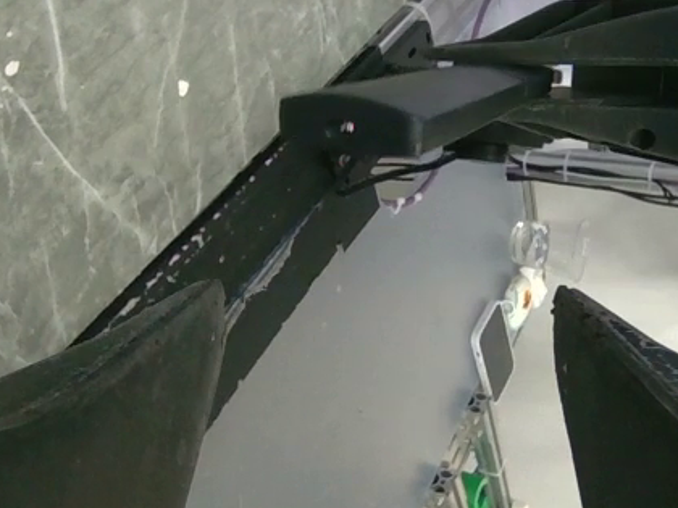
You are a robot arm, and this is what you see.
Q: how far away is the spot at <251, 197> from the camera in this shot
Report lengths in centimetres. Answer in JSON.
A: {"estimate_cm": 49.0}
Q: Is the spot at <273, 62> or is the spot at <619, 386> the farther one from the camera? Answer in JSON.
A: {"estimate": "spot at <273, 62>"}
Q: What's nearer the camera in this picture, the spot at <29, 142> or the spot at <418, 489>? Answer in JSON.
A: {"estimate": "spot at <29, 142>"}
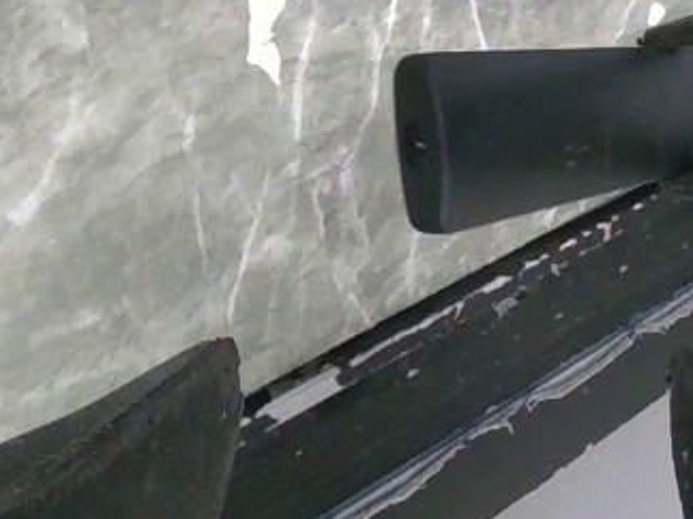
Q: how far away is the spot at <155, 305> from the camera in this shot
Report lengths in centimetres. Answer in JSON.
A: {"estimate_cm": 30.9}
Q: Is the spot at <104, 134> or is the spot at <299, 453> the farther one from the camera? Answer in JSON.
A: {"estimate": "spot at <299, 453>"}
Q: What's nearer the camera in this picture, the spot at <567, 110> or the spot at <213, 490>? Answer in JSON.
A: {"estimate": "spot at <213, 490>"}
